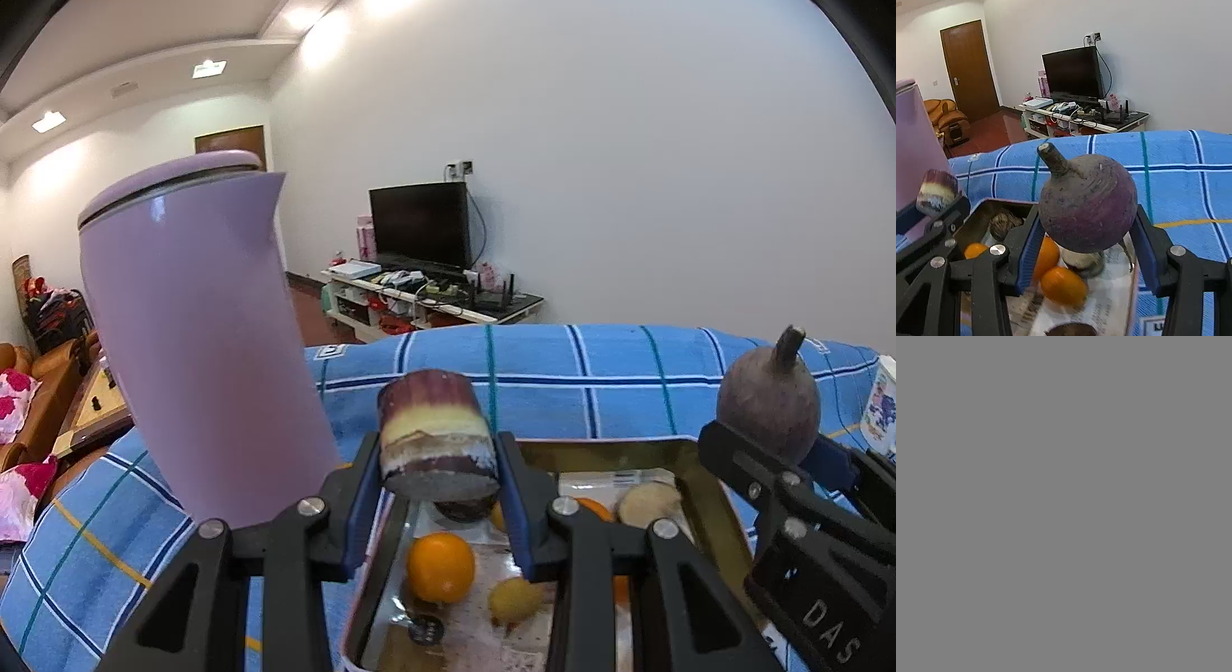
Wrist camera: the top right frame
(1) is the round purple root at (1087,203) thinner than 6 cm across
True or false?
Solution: true
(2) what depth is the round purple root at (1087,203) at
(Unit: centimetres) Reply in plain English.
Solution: Relative to the camera, the round purple root at (1087,203) sits at a depth of 8.6 cm.
